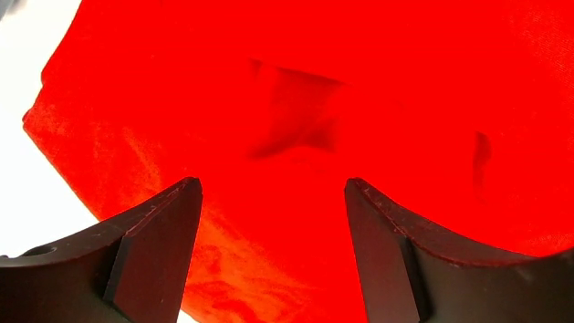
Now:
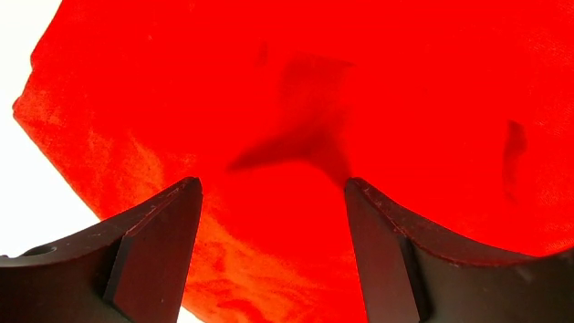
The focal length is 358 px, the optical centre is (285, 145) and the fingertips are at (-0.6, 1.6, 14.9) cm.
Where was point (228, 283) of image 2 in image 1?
[223, 285]
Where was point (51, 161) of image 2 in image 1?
[57, 169]
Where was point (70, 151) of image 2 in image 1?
[75, 159]
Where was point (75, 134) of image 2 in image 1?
[80, 144]
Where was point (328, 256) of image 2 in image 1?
[319, 259]
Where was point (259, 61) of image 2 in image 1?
[254, 78]
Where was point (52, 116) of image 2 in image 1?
[60, 127]
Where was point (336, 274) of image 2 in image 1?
[326, 275]
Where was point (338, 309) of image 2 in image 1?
[327, 309]
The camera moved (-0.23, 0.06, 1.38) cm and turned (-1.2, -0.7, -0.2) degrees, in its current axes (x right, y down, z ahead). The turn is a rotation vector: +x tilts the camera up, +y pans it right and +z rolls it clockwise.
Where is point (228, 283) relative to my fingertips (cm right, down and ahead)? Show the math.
Same point in image 1: (223, 285)
Lens distortion: small
With the camera's turn undone = (223, 285) rotated by (1.2, 0.7, 0.2) degrees = (227, 276)
Disparity in y = 276 - 283 = -7 px, too small to triangulate
Depth ~ 20.4 cm
Right of the camera = (x - centre x) * depth / focal length = (228 - 285) * 20.4 / 358 = -3.2 cm
Down from the camera = (y - centre y) * depth / focal length = (283 - 145) * 20.4 / 358 = 7.9 cm
Offset = (right, down, depth) - fingertips = (-3.2, 7.9, 20.4) - (-0.6, 1.6, 14.9) = (-2.6, 6.3, 5.5) cm
Between the fingers? no
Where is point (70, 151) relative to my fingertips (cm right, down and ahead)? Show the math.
Same point in image 1: (75, 159)
Lens distortion: small
With the camera's turn undone = (75, 159) rotated by (1.2, 0.7, 0.2) degrees = (81, 151)
Disparity in x = 81 - 70 = 11 px
Pixels from centre = 81 - 285 = -204 px
Depth = (focal length * move right - pixels from centre * move ahead) / disparity = (358 * (-0.23) - (-204) * 1.38) / 11 = (-82.34 - (-281.52)) / 11 = 199.18 / 11 = 18.1 cm
Right of the camera = (x - centre x) * depth / focal length = (70 - 285) * 18.1 / 358 = -10.9 cm
Down from the camera = (y - centre y) * depth / focal length = (151 - 145) * 18.1 / 358 = 0.3 cm
Offset = (right, down, depth) - fingertips = (-10.9, 0.3, 18.1) - (-0.6, 1.6, 14.9) = (-10.3, -1.3, 3.2) cm
Between the fingers? no
